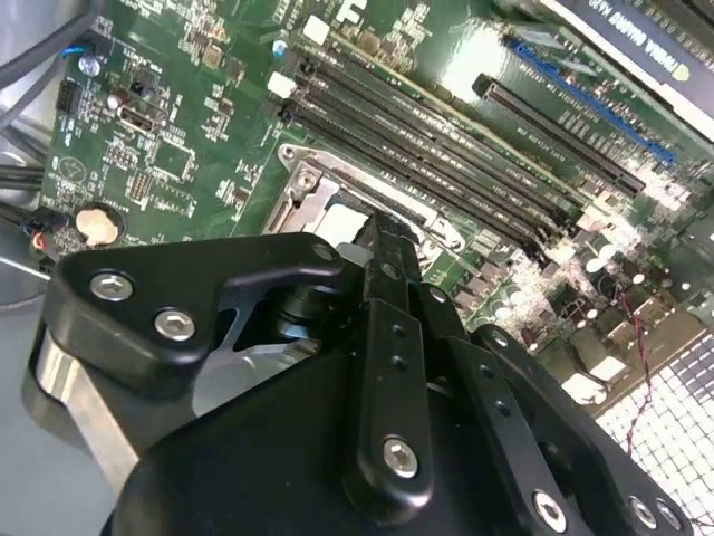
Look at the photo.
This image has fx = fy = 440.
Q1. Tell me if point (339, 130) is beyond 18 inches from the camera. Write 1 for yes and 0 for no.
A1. 0

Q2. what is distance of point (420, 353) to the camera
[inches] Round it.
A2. 3 inches

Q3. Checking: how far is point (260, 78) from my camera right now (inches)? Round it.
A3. 7 inches

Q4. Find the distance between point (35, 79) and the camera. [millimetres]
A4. 196 millimetres

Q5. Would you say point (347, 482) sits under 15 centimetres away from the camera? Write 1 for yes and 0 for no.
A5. 1

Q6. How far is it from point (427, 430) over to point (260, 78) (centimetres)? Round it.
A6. 16 centimetres

